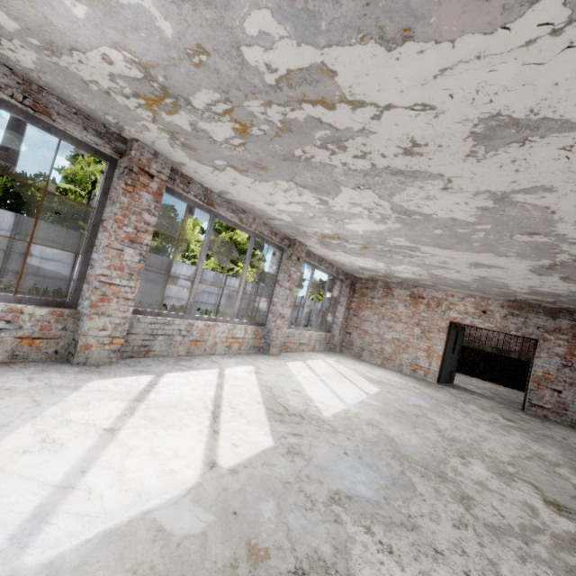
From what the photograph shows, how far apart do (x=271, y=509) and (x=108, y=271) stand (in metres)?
3.55

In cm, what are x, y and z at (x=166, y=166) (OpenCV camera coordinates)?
(-186, -187, 441)

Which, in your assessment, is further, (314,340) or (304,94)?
(314,340)

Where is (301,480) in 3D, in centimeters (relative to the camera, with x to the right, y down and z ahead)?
(12, 170, 255)

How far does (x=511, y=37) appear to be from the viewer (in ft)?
5.18

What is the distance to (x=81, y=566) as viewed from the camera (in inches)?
55.8

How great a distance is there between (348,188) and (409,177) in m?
0.86

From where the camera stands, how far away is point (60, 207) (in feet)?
57.2

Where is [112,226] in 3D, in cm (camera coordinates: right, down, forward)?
(-240, -84, 393)

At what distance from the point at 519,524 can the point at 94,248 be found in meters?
5.77

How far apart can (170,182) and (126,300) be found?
6.63 ft

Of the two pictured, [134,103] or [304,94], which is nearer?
[304,94]

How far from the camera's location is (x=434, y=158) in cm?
282

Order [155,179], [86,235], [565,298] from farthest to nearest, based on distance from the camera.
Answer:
[565,298]
[155,179]
[86,235]

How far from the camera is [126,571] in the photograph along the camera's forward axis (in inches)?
56.9

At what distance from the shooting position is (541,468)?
4.28 meters

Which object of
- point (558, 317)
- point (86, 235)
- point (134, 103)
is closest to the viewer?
point (134, 103)

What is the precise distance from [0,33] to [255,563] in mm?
4590

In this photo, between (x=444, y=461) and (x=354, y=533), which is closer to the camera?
(x=354, y=533)

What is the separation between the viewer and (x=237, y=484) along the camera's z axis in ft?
7.52

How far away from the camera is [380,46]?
71.4 inches

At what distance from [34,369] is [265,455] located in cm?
296

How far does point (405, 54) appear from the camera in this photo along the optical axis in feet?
5.98
